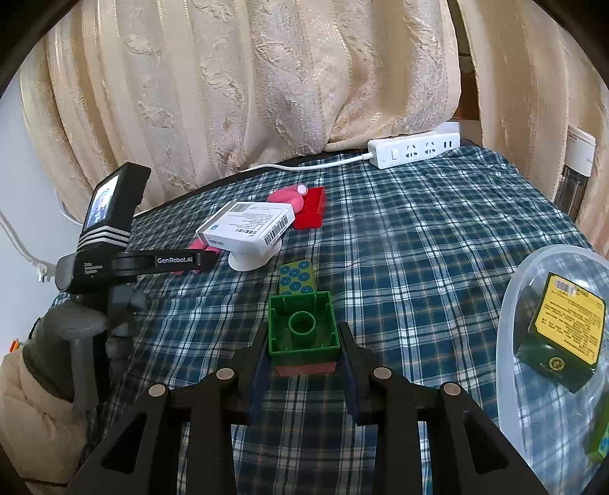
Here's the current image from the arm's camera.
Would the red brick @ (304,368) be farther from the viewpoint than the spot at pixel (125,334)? No.
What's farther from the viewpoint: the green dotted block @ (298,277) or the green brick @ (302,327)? The green dotted block.
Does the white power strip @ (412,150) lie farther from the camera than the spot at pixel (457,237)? Yes.
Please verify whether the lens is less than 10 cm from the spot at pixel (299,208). No.
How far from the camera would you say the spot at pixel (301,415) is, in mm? 128 mm.
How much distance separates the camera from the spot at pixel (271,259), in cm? 24.4 cm.
